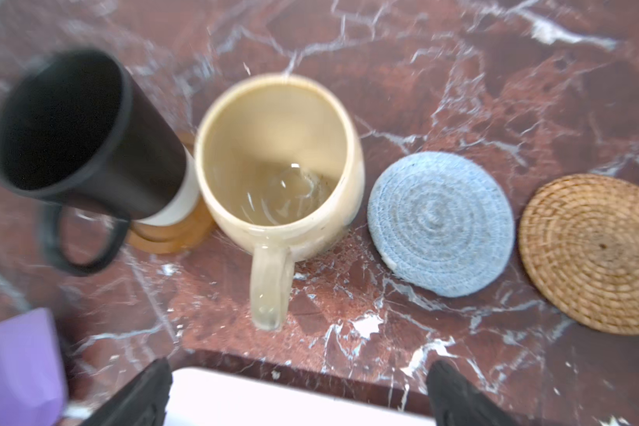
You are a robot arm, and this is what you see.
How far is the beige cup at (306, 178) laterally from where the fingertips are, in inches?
0.5 right
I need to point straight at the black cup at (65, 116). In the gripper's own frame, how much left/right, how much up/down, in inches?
6.2 left and 2.6 up
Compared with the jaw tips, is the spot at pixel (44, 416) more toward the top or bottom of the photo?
Bottom
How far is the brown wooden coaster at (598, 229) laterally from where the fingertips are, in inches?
8.7 right
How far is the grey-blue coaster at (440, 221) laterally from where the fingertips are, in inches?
4.6 right
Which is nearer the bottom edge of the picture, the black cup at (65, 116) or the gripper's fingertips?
The gripper's fingertips
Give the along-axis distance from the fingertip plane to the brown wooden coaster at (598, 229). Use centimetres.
10.4
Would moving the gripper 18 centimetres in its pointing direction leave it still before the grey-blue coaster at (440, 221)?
No
